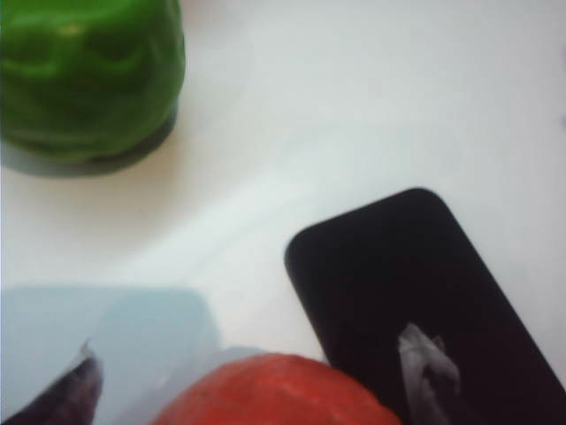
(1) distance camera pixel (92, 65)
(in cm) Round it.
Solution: The camera is 10 centimeters from pixel (92, 65).
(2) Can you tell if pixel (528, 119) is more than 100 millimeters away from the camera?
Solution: Yes
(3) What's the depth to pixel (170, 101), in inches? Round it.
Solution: Close to 5 inches.
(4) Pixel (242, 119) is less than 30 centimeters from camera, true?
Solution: Yes
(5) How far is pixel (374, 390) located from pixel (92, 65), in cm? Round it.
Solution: The distance is about 13 centimeters.
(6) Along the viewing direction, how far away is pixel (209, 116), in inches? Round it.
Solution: Roughly 7 inches from the viewpoint.
